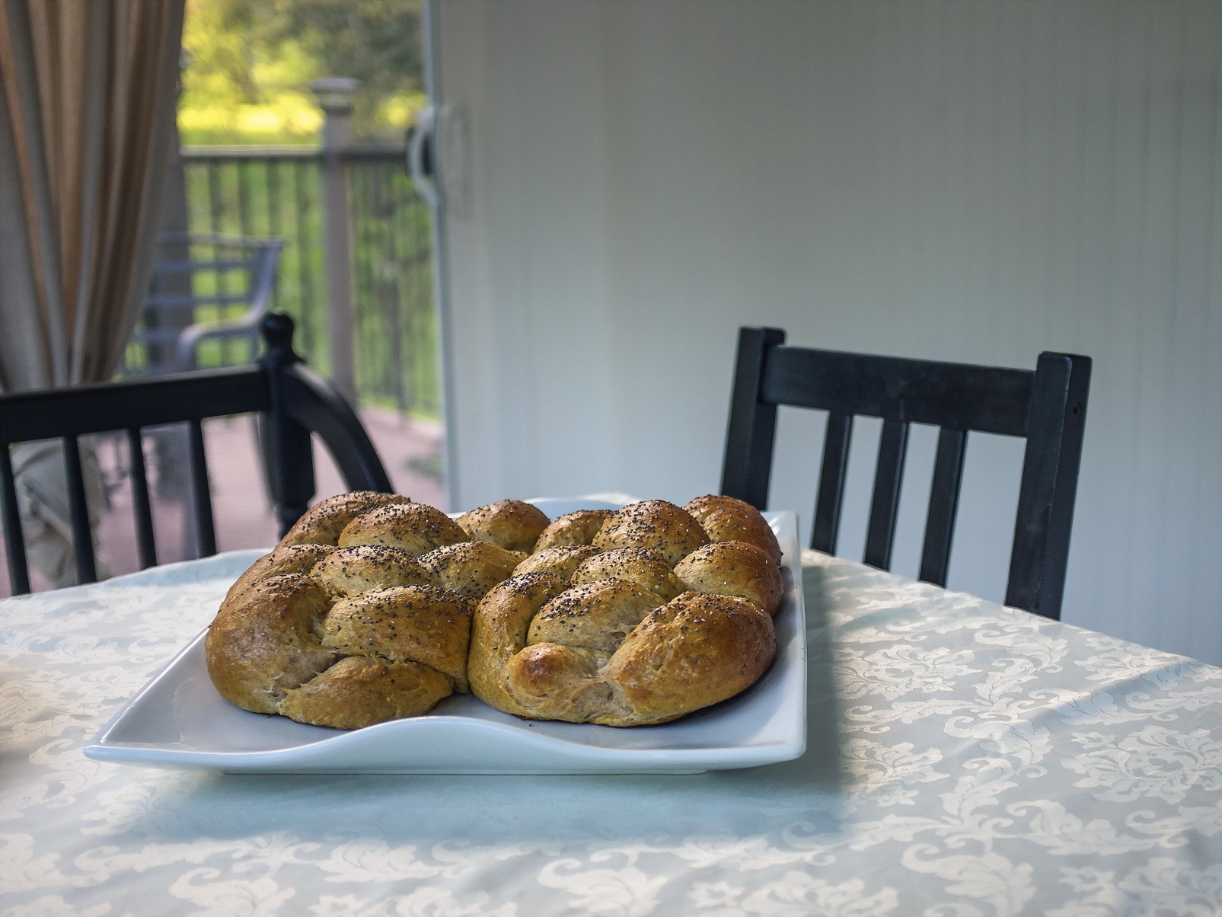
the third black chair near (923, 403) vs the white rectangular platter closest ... white rectangular platter
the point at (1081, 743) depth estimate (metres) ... 1.09
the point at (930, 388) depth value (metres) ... 1.52
